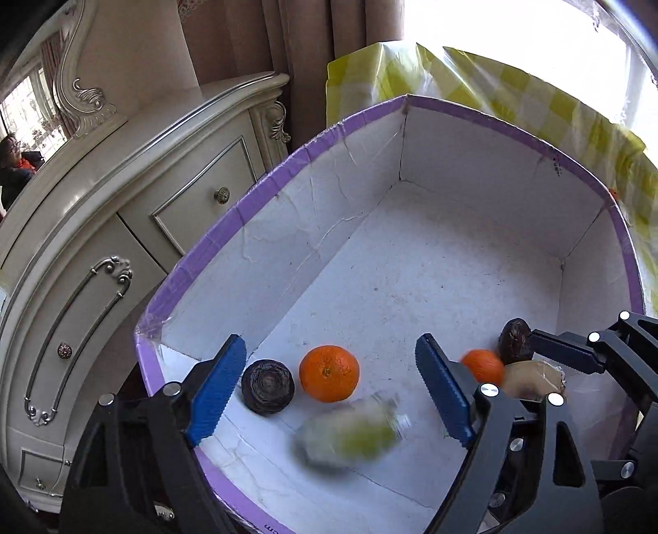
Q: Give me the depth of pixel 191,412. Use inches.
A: approx. 2.4 inches
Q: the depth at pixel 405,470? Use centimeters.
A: approx. 13.8 centimeters
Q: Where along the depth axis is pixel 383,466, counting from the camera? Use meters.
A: approx. 0.142 meters
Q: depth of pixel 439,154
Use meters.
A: approx. 0.241 meters
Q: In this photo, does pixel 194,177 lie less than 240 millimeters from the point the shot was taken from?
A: no
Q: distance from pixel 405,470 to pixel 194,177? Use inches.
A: approx. 16.9 inches
